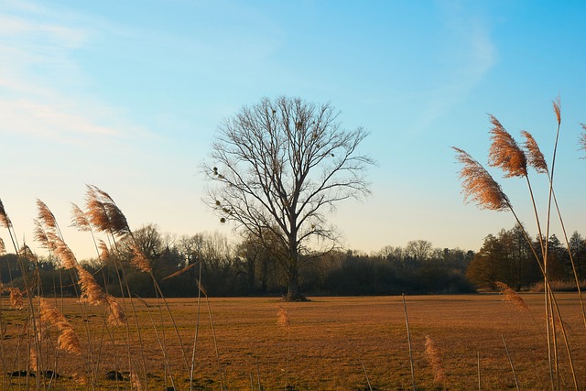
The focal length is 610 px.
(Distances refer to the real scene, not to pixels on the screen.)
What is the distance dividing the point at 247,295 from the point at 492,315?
124 feet

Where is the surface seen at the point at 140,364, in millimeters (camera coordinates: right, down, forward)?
(-2571, 2856, 10336)

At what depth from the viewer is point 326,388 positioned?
8.48 meters

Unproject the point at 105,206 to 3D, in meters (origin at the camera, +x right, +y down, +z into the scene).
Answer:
(-1.46, 0.09, 4.79)

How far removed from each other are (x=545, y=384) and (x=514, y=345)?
4.96 metres

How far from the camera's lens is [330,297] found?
53.8 metres

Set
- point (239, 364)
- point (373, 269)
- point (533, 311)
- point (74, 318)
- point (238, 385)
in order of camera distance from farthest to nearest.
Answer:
point (373, 269)
point (533, 311)
point (74, 318)
point (239, 364)
point (238, 385)

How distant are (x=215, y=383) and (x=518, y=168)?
5857 mm

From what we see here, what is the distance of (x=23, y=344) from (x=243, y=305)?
25.5 m

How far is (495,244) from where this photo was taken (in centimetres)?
6688

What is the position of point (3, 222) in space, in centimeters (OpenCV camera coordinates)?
(-257, 24, 543)

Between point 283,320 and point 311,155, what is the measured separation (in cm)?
3856

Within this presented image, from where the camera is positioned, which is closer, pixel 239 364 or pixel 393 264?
pixel 239 364

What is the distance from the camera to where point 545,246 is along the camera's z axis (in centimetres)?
452

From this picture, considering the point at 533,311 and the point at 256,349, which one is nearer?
the point at 256,349

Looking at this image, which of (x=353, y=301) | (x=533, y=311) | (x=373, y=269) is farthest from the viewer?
(x=373, y=269)

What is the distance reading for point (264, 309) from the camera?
30.8 metres

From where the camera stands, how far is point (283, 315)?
238 inches

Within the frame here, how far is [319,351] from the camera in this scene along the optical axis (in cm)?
1259

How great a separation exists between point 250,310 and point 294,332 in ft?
42.1

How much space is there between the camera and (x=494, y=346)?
13133 mm

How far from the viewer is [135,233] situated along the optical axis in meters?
5.21

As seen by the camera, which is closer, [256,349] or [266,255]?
[256,349]
